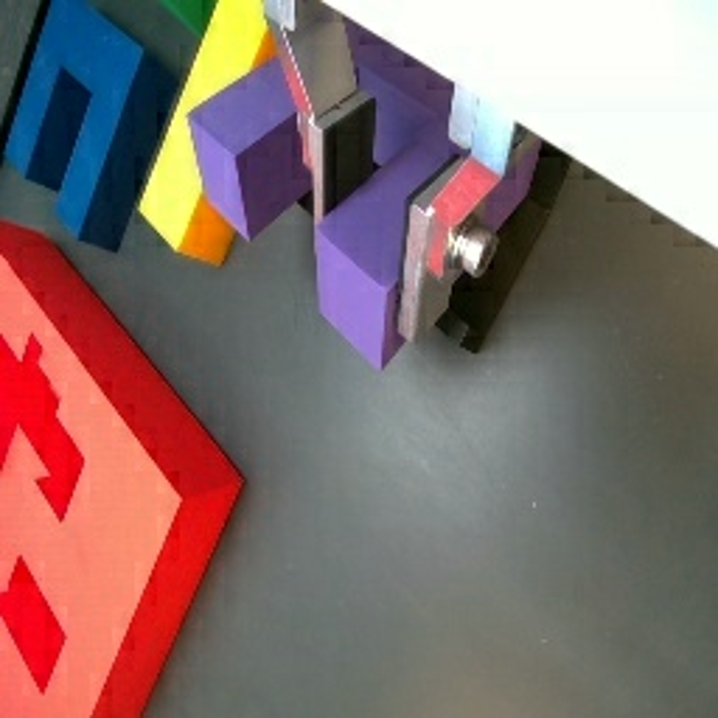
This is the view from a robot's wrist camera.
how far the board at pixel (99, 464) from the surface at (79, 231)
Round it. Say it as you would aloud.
Twelve centimetres.

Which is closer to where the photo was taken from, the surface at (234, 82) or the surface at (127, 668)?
The surface at (234, 82).

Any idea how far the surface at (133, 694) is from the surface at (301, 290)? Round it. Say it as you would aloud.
Twenty-one centimetres.

